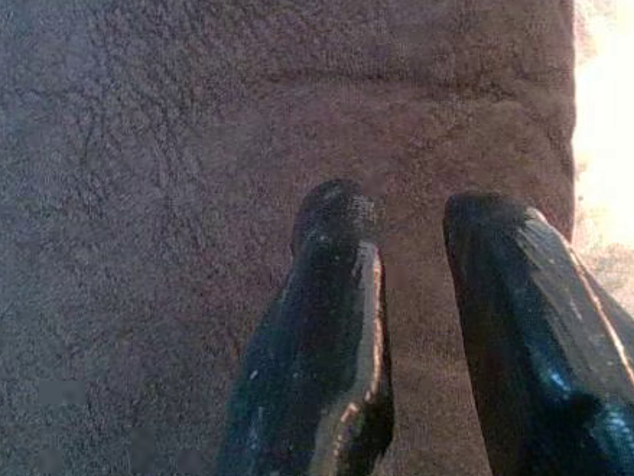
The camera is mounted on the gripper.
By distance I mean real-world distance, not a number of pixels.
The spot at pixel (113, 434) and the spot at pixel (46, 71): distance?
9.5 centimeters.
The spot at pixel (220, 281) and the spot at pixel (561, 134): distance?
10.4 centimeters.
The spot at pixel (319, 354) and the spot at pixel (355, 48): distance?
10.6 centimeters.
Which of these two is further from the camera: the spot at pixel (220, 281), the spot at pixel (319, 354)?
The spot at pixel (220, 281).
